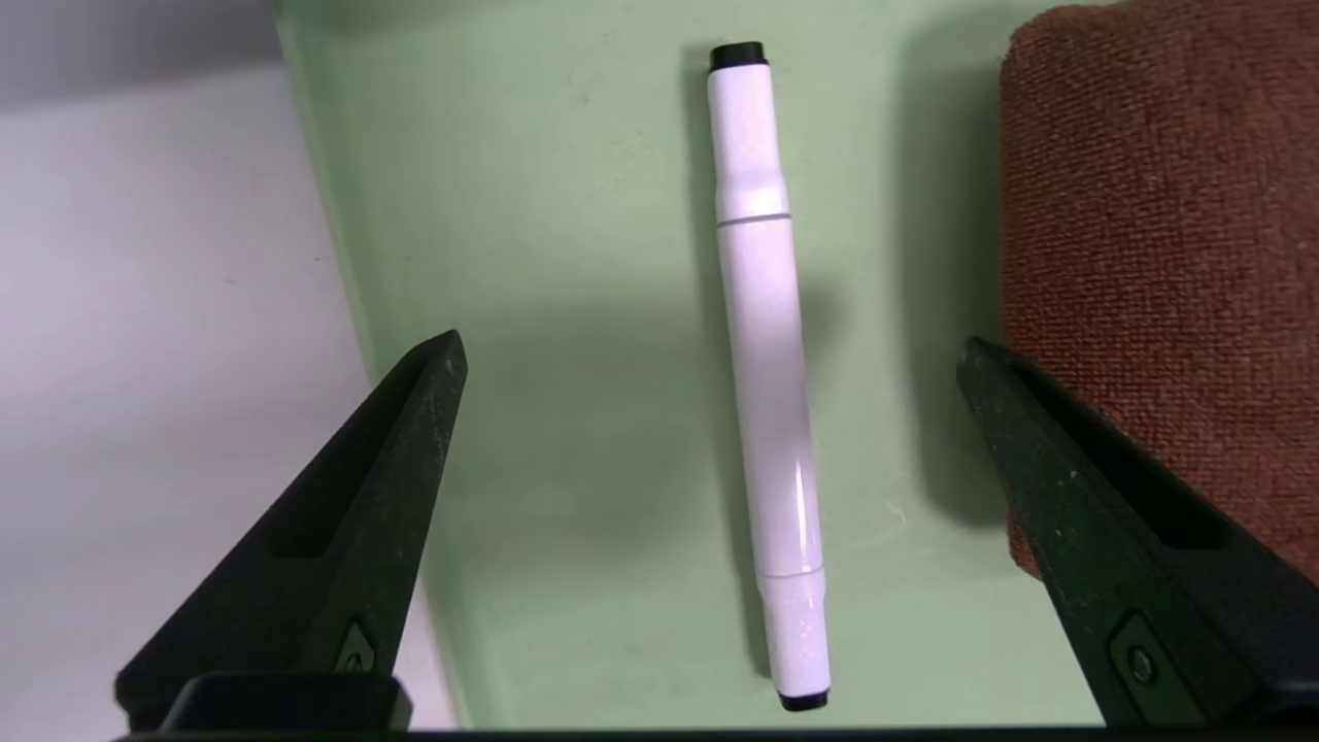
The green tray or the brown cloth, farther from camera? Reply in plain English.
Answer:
Comparing the green tray with the brown cloth, the object at greater depth is the green tray.
